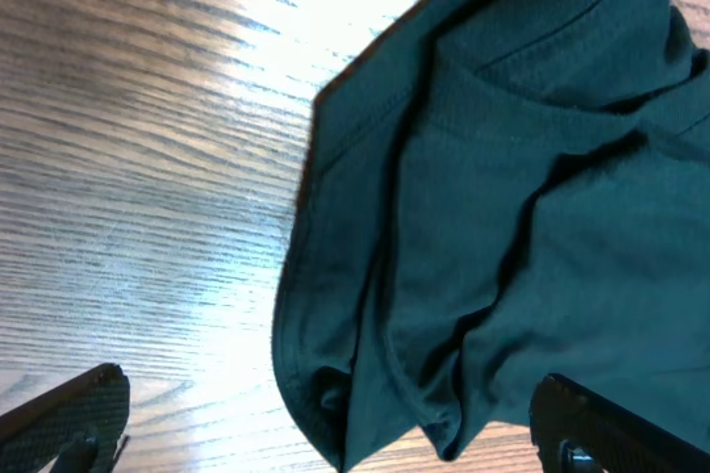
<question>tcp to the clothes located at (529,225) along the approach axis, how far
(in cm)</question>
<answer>about 9.2 cm</answer>
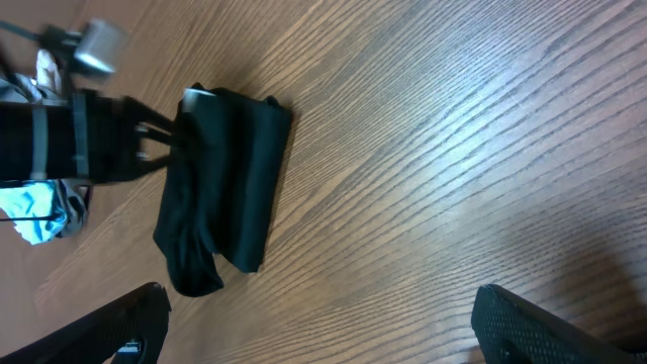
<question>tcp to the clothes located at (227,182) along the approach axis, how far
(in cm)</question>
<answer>about 27.3 cm</answer>
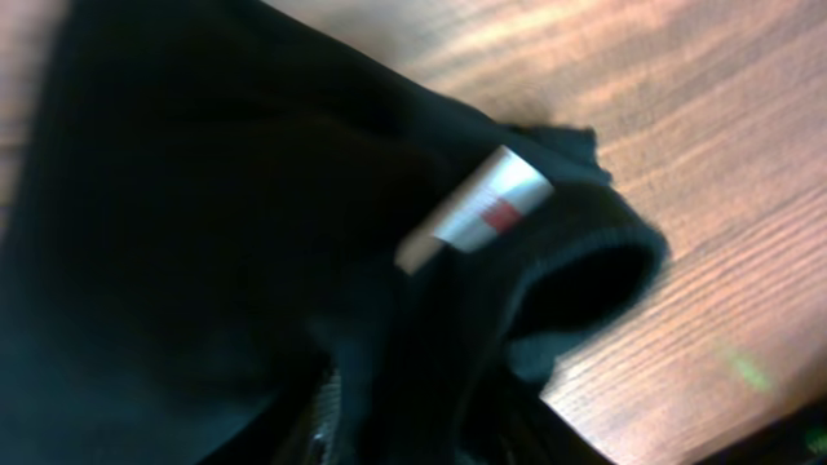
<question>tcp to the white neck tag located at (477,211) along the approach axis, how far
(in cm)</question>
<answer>about 2.1 cm</answer>
